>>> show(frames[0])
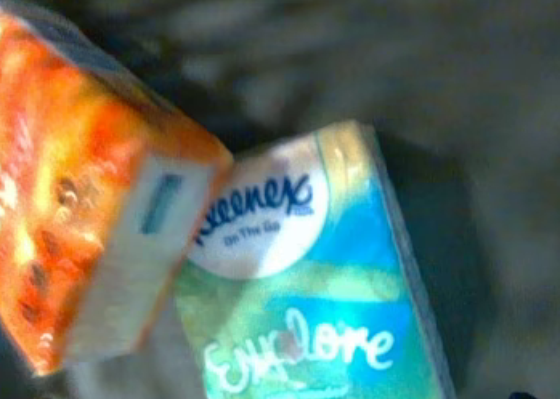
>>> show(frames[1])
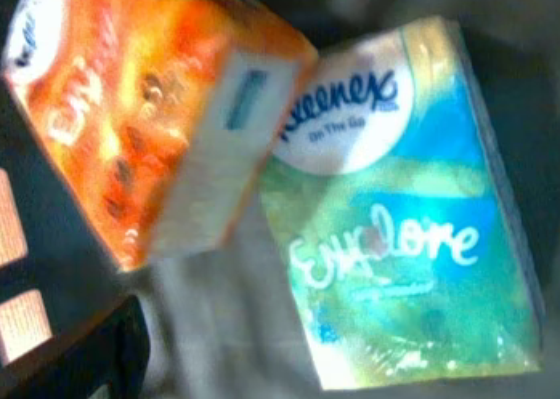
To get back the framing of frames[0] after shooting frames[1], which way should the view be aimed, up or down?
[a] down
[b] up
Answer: b
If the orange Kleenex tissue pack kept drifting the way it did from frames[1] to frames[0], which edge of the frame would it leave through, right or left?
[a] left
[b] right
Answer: a
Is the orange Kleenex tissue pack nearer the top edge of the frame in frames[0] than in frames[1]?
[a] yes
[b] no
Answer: b
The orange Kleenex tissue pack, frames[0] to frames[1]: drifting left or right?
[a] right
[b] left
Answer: a
